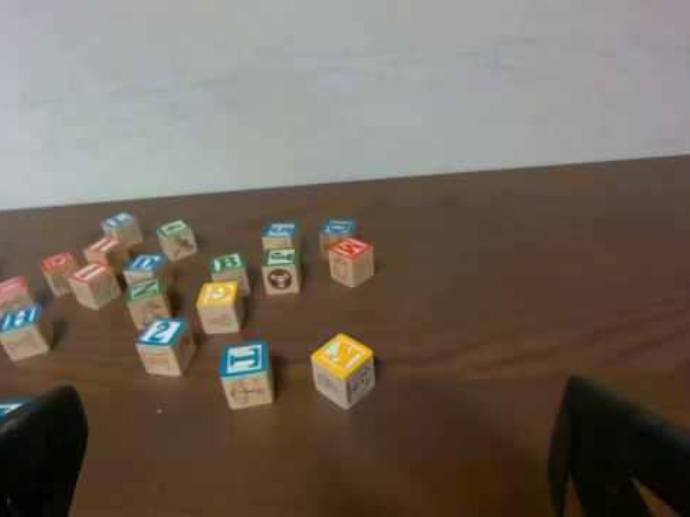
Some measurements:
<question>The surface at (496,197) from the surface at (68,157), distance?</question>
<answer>Around 54.9cm, point to point.</answer>
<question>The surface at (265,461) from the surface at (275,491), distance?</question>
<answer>Around 2.1cm, point to point.</answer>
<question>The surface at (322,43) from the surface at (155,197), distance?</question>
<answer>Around 30.3cm, point to point.</answer>
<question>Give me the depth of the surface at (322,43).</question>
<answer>It's about 52.9cm away.</answer>
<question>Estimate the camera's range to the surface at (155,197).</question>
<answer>Looks like 62.9cm.</answer>
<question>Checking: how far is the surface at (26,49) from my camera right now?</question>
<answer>52.6cm from the camera.</answer>
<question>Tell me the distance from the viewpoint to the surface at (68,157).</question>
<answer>It's 59.7cm away.</answer>
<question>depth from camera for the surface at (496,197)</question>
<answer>Estimated at 54.3cm.</answer>
